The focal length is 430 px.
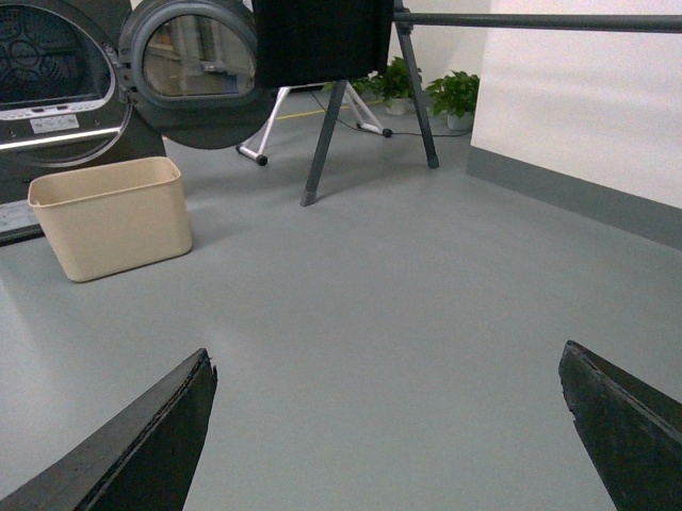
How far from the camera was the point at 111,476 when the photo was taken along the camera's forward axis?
6.4cm

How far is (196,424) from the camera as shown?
0.090 m

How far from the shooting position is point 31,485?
6.0 centimetres

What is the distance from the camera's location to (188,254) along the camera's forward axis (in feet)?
4.104

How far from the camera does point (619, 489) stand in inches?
3.21

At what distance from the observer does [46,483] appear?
0.064m

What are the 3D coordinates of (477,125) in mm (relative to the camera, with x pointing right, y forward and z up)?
(544, 1685, 542)

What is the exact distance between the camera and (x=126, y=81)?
128.2 centimetres

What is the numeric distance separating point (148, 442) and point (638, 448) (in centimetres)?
8.7

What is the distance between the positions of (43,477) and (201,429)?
0.111 feet

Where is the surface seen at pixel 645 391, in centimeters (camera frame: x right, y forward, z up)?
(5.7, 7.9, -2.4)

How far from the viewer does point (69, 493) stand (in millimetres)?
61

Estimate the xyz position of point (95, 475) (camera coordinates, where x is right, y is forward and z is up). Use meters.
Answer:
(-0.037, 0.063, -0.032)

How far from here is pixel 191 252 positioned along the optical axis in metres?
1.263
